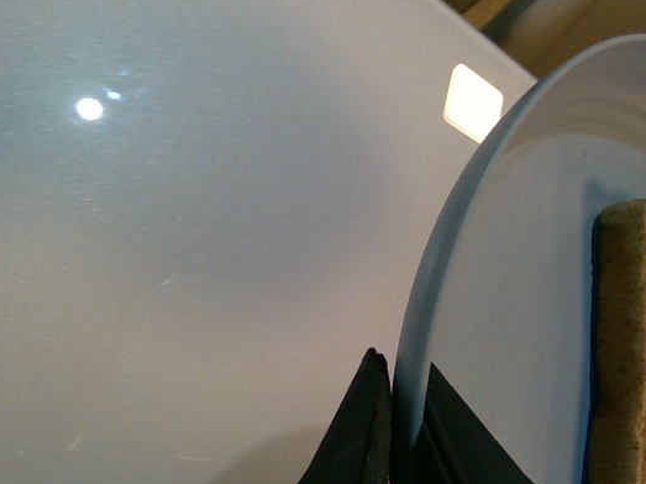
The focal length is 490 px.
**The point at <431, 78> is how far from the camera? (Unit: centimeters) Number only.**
46.9

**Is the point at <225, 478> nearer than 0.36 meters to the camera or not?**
Yes

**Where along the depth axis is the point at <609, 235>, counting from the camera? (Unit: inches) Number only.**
5.8

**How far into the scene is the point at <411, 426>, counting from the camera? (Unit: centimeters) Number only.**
7.7

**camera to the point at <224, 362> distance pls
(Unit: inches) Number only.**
12.0

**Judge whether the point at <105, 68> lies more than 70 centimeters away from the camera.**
No

